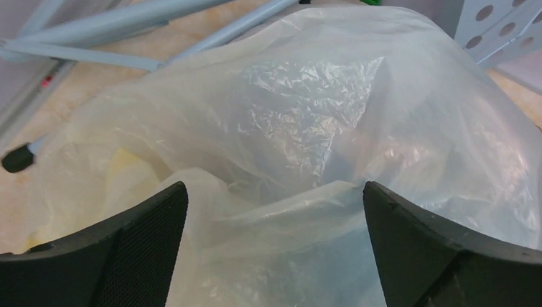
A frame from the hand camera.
Depth to point [147, 32], please. Measure in cm. Answer in JSON. Answer: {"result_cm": 39.4}
How far is point [431, 205] away from point [181, 47]? Measure in cm. Answer in JSON. Answer: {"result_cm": 35.0}
Next, the distance between point [147, 32] and point [478, 183]. Measure in cm. Answer in JSON. Answer: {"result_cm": 39.3}
What's the range from the camera to point [181, 47]? Measure in cm. Answer in JSON. Answer: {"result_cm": 39.7}
I'd like the distance from the camera to point [296, 236]. Measure in cm. Answer in JSON. Answer: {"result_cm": 15.8}
For this image, determine the depth of point [344, 172]. Measure in cm. Answer in JSON. Answer: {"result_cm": 16.5}
What distance separates point [431, 205] from the camera? Measure in cm. Answer in JSON. Answer: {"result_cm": 15.7}
Camera distance of point [293, 135]? Measure in cm. Answer in JSON. Answer: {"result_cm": 17.2}
